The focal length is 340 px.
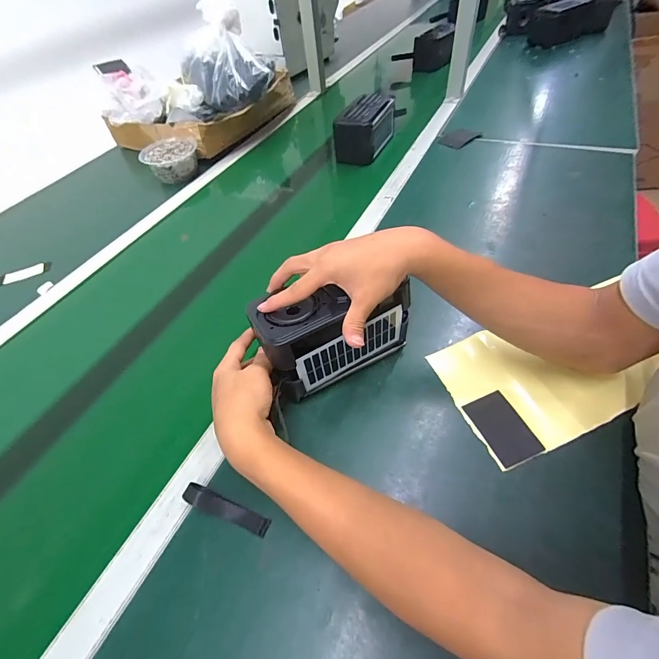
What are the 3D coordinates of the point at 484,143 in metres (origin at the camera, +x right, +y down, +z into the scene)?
(0.349, -0.418, 0.758)

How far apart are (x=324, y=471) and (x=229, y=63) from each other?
99.3 cm

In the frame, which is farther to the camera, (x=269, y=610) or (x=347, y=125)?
(x=347, y=125)

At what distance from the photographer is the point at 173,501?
355mm

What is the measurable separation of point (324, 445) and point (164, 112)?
3.397ft

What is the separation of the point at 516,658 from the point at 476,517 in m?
0.122

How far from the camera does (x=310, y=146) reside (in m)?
1.279

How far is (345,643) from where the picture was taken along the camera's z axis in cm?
27.6

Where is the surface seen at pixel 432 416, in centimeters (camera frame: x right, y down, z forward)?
(11.9, 10.1, 38.8)

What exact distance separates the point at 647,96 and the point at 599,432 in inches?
72.08

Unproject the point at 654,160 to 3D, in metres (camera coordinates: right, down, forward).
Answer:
(1.539, -0.802, 1.597)

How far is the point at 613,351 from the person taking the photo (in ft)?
1.127

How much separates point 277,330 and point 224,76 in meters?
0.849

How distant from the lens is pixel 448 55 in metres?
1.097

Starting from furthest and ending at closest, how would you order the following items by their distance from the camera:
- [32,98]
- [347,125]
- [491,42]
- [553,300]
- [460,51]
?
[32,98], [491,42], [460,51], [347,125], [553,300]

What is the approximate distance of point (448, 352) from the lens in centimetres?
43.4

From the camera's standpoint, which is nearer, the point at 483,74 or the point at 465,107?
the point at 465,107

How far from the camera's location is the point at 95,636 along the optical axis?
29.2 centimetres

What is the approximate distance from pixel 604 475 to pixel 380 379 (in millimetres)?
240

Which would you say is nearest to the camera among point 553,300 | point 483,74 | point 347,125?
point 553,300

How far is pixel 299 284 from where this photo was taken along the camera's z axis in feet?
1.122

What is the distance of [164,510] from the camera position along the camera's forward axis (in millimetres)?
352

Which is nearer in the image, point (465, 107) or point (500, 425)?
point (500, 425)
